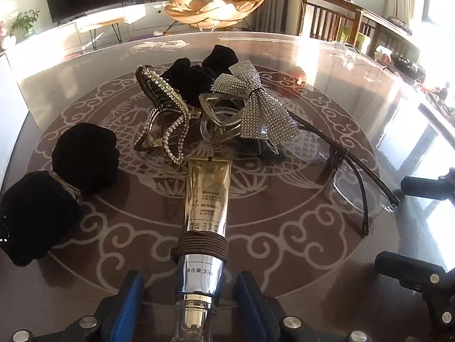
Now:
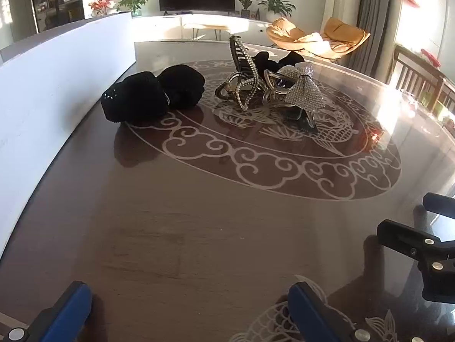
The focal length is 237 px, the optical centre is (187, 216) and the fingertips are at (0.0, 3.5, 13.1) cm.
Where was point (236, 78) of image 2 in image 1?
[157, 117]
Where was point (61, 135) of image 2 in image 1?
out of view
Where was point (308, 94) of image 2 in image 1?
[270, 118]
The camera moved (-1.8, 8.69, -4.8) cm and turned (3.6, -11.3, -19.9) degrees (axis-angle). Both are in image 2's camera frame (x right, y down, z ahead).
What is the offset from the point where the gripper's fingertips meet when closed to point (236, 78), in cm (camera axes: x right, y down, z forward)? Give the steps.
Match in image 1: (157, 117)
Lens distortion: too large to triangulate
Depth by eye ≈ 21.0 cm
Right of the camera ≈ 5.1 cm
Down from the camera ≈ -14.2 cm
From the fingertips = (right, down, depth) - fingertips = (5.1, -14.2, 21.0) - (0.0, 3.5, 13.1) = (5.1, -17.7, 7.9) cm
Would closing now pinch that exact spot? no
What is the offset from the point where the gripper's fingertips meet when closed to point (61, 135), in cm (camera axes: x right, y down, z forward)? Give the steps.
Match in image 1: out of view, so can't triangulate
Depth by eye ≈ 18.9 cm
Right of the camera ≈ -11.7 cm
Down from the camera ≈ -7.6 cm
From the fingertips = (right, down, depth) - fingertips = (-11.7, -7.6, 18.9) - (0.0, 3.5, 13.1) = (-11.7, -11.1, 5.8) cm
Would closing now pinch that exact spot? no
